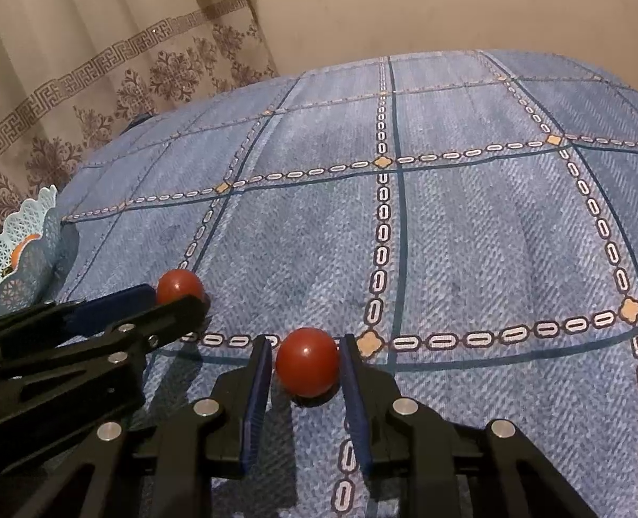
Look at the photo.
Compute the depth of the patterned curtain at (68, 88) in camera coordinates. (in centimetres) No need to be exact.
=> About 41cm from the camera.
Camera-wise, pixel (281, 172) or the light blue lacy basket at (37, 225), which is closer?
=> Pixel (281, 172) is nearer the lens.
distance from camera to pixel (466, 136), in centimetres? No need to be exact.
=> I'd say 21cm.
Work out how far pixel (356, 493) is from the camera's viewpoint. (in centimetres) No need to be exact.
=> Maybe 10cm.
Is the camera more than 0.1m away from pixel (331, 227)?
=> yes
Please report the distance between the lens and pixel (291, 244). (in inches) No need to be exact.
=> I'd say 7in.
